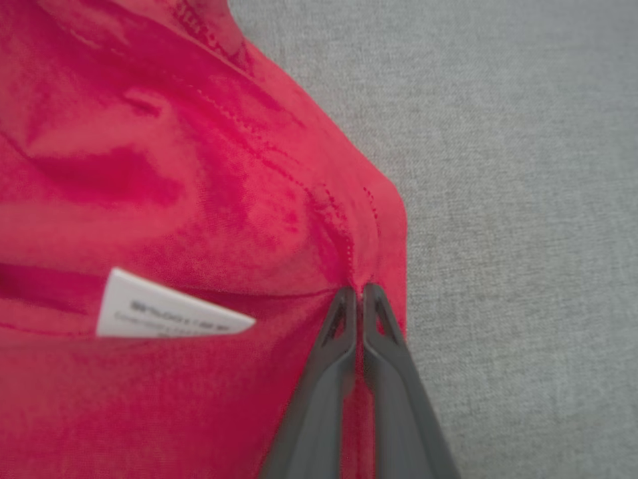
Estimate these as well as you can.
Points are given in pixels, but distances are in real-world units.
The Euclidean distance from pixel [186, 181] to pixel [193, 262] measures 2.2 centimetres.
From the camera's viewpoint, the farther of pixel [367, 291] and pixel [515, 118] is pixel [515, 118].
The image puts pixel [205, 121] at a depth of 10.2 centimetres.
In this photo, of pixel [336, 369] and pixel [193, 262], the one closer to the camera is pixel [336, 369].
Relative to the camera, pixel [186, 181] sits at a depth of 9.3 centimetres.
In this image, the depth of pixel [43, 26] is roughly 9.8 centimetres.
